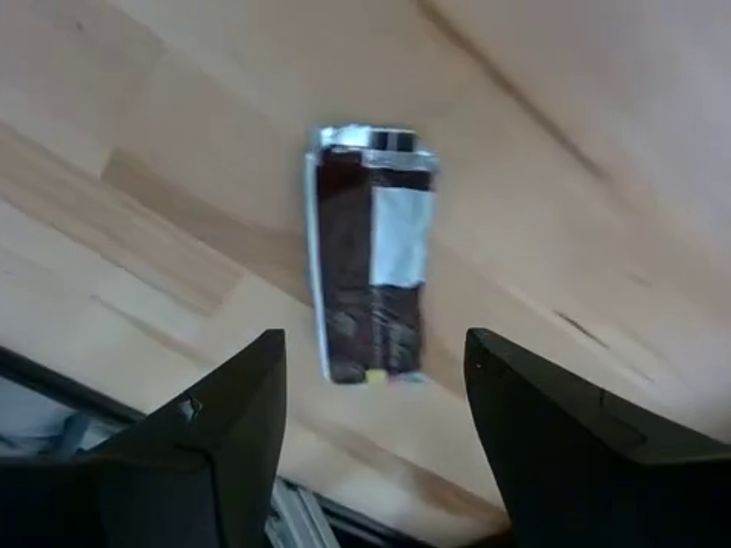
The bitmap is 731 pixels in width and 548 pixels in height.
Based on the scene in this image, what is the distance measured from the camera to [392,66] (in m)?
0.108

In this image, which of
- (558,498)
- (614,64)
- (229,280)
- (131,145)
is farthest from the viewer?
(229,280)

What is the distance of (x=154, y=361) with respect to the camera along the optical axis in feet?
0.608

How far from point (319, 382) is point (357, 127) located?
0.104 meters

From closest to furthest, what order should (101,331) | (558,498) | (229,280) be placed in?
(558,498) < (229,280) < (101,331)

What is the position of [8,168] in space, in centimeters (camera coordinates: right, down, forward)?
(-10.1, -3.0, 13.4)

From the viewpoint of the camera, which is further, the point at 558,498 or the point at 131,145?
the point at 131,145

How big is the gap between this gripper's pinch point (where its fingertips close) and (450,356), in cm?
6.3

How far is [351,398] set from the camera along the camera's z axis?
188mm

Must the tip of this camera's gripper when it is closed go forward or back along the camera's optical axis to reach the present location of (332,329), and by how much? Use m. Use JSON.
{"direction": "forward", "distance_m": 0.036}

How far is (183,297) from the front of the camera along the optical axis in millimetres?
161

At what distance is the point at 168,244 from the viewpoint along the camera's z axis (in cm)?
14.7

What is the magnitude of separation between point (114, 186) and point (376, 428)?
13.1cm

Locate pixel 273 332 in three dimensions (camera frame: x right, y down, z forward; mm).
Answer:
(-19, 12, 102)

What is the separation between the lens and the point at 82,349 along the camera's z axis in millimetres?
186

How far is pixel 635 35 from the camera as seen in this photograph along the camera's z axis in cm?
10.0

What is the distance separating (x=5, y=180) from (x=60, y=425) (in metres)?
0.104

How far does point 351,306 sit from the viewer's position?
139 millimetres

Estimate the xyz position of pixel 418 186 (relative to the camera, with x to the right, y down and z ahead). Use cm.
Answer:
(1.2, -2.0, 11.5)

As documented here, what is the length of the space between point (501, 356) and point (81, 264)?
0.135 meters

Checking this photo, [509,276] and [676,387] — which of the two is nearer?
[509,276]

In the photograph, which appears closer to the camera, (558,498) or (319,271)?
(558,498)

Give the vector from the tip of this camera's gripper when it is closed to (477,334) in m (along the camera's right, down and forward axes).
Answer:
(0.018, -0.006, -0.005)

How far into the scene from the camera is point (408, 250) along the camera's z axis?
0.411 ft

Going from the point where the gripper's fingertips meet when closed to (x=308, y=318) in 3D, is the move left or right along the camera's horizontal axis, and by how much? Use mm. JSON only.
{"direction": "left", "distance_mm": 24}

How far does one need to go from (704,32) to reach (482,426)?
0.290ft

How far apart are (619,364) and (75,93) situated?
174 millimetres
